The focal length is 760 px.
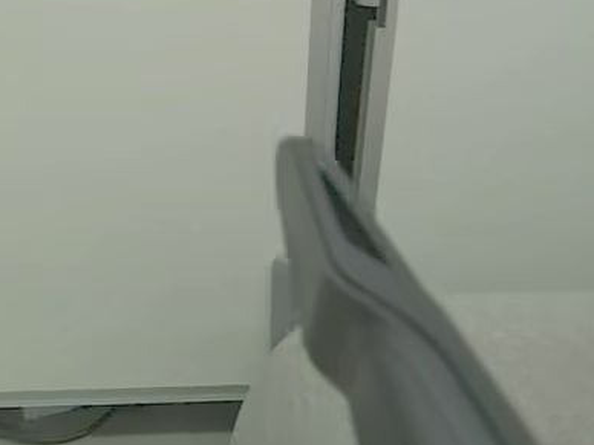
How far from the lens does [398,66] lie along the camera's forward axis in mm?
709

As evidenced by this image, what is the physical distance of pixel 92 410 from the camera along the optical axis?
879 millimetres

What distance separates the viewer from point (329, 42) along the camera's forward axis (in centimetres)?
68.7

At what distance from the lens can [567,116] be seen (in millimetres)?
766

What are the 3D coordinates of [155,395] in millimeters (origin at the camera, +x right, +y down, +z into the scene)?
(-154, 186, 824)

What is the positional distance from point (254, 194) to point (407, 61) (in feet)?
0.619

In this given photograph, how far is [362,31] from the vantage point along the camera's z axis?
0.696 meters

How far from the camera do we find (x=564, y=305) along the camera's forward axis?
517 mm

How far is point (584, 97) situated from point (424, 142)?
15.2cm

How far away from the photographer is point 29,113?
0.654 meters

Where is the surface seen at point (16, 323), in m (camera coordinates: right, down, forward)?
(-0.287, 0.107, 0.750)

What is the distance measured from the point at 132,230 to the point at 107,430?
0.273 m

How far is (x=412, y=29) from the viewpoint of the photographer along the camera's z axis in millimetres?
695

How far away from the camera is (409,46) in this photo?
701 millimetres

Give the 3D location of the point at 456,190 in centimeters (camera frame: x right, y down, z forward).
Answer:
(15.1, -3.4, 78.2)
